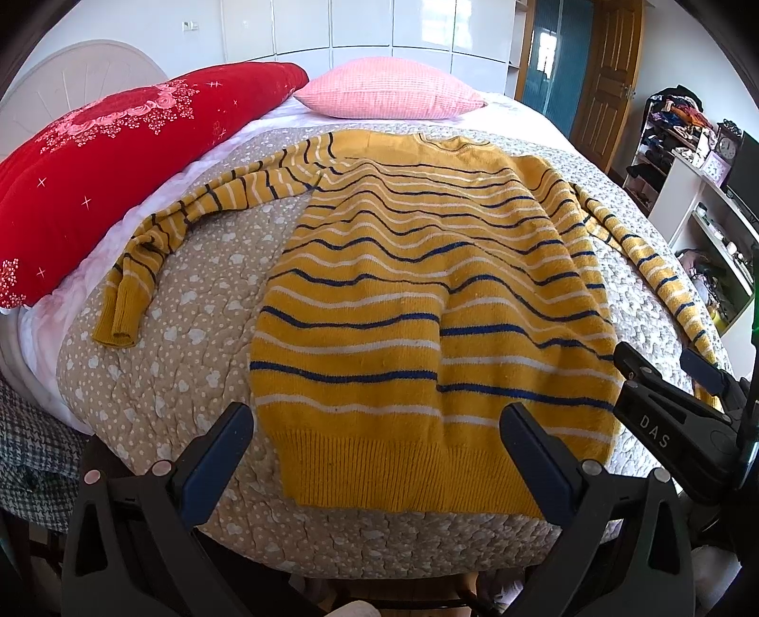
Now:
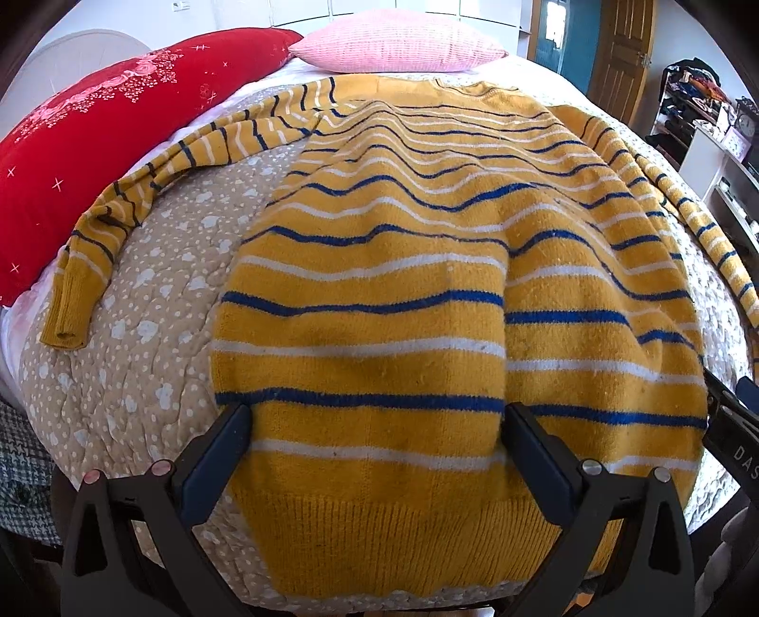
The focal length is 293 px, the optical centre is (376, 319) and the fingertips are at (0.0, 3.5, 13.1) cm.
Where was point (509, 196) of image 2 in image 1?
[453, 251]
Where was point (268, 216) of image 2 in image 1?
[287, 260]
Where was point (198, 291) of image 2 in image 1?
[235, 311]
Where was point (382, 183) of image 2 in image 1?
[365, 243]
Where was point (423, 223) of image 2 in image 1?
[391, 272]
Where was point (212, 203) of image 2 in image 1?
[237, 243]
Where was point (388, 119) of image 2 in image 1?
[374, 184]
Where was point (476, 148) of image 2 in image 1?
[440, 208]
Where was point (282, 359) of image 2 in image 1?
[300, 354]
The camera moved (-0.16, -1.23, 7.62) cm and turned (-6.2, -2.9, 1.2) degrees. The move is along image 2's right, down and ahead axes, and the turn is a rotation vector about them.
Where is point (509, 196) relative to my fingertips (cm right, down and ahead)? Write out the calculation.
Match in image 1: (453, 251)
Lens distortion: too large to triangulate
Depth ≈ 14.1 cm
Right of the camera ≈ 7.4 cm
Down from the camera ≈ -6.8 cm
Offset = (right, down, depth) - fingertips = (7.4, -6.8, 14.1) - (0.0, 3.5, 13.1) = (7.4, -10.3, 1.0) cm
Is that point where the fingertips would close? no
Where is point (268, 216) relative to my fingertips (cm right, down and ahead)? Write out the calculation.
Match in image 1: (287, 260)
Lens distortion: too large to triangulate
Depth ≈ 15.2 cm
Right of the camera ≈ -6.2 cm
Down from the camera ≈ -5.9 cm
Offset = (right, down, depth) - fingertips = (-6.2, -5.9, 15.2) - (0.0, 3.5, 13.1) = (-6.2, -9.4, 2.1) cm
Is that point where the fingertips would close? no
